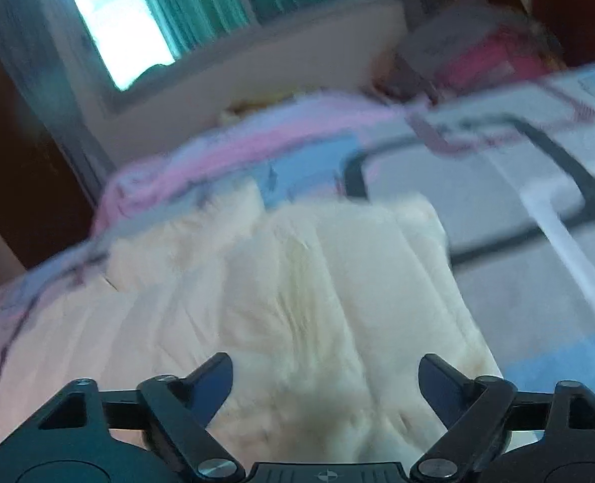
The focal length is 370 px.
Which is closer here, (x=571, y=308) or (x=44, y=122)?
(x=571, y=308)

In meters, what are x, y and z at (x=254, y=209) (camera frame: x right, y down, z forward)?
(-0.043, -0.033, 0.380)

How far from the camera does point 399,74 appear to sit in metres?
1.440

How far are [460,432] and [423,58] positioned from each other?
1523 millimetres

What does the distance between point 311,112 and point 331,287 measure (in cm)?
58.3

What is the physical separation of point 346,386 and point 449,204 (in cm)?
21.2

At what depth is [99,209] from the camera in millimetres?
1156

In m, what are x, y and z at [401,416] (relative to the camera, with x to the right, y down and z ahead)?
(0.052, 0.089, 0.172)

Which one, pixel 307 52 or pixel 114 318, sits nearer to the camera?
pixel 114 318

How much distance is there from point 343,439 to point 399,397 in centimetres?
3.7

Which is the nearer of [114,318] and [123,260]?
[114,318]

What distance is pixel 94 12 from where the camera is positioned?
1537 mm

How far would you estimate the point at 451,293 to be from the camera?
21.5 cm

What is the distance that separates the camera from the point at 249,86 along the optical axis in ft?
5.645

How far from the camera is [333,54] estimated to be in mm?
1662

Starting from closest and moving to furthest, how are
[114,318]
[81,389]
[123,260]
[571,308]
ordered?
[81,389], [571,308], [114,318], [123,260]

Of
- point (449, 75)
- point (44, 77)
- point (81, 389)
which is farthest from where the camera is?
point (44, 77)

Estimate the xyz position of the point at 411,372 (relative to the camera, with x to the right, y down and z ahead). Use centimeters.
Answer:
(6.2, 7.1, 19.0)

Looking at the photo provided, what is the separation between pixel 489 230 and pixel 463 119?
241 millimetres

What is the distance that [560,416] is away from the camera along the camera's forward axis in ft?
0.198

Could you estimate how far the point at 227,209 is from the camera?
1.276 ft

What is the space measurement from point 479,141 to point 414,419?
1.146 feet

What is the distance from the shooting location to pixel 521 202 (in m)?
0.295
